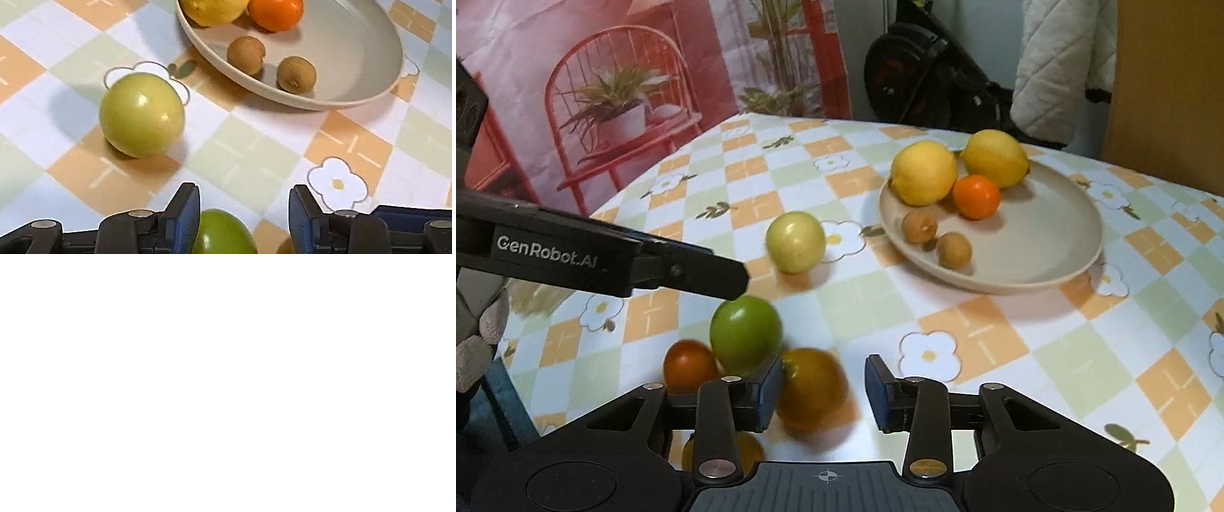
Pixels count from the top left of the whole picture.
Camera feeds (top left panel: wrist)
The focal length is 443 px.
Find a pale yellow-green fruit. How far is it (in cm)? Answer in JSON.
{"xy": [142, 115], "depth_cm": 22.4}
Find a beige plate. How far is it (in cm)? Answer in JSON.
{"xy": [370, 69], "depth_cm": 35.7}
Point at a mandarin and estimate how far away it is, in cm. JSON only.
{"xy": [276, 8], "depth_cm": 33.7}
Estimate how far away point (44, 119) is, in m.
0.248
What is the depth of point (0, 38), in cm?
27.8
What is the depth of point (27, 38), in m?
0.285
